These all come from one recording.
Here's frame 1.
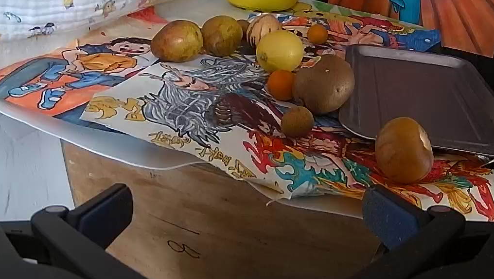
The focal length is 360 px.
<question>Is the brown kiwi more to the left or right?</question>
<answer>right</answer>
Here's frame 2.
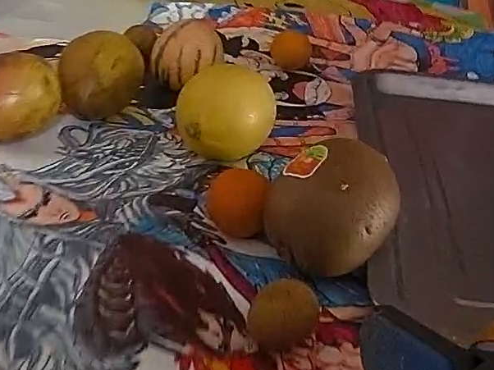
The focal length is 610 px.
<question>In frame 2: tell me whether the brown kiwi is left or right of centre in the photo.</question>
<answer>right</answer>
